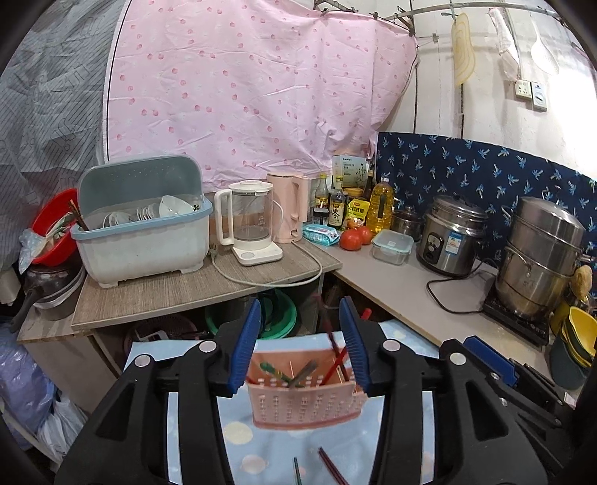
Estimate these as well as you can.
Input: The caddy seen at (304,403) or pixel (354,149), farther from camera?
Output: pixel (354,149)
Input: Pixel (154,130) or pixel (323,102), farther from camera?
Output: pixel (323,102)
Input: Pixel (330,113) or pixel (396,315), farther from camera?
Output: pixel (330,113)
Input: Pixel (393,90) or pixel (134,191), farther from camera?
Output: pixel (393,90)
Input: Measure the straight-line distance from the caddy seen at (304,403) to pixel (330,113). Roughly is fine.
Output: 1.09 m
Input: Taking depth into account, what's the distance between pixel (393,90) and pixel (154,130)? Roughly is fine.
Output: 1.15 m
